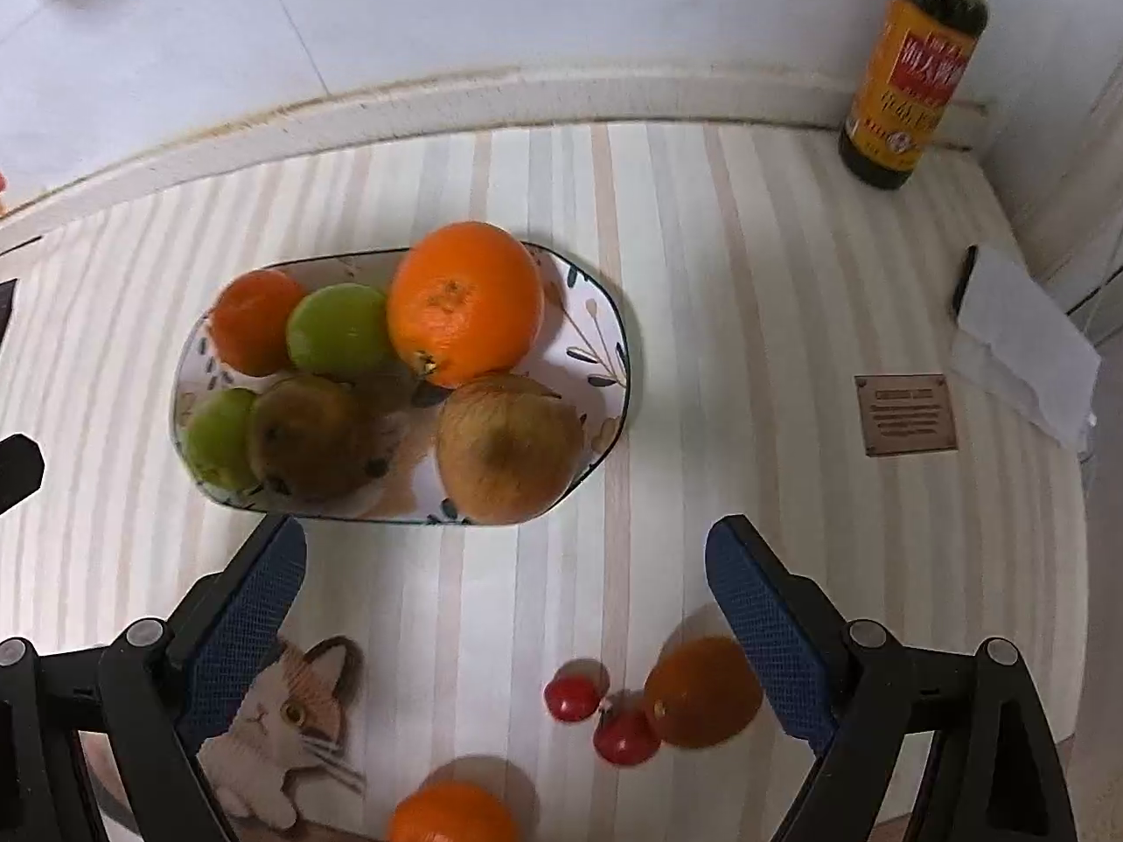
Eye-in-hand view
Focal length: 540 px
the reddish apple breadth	2.5 inches.
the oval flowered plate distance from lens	10.7 inches.
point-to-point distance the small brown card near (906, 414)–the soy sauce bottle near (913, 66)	8.4 inches.
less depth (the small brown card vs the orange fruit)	The orange fruit.
